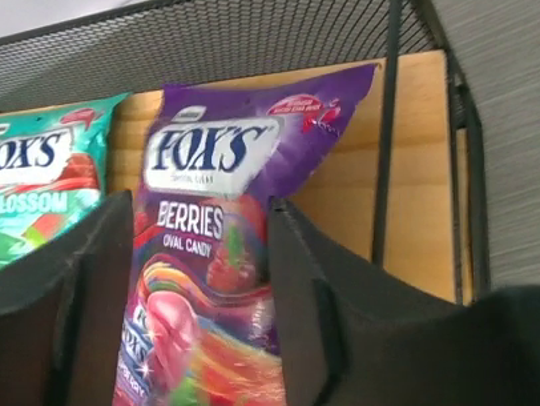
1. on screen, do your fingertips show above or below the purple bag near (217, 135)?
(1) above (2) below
(2)
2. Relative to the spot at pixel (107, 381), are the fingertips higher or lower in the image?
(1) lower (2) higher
(2)
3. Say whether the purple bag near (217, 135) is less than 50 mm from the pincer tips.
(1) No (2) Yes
(1)
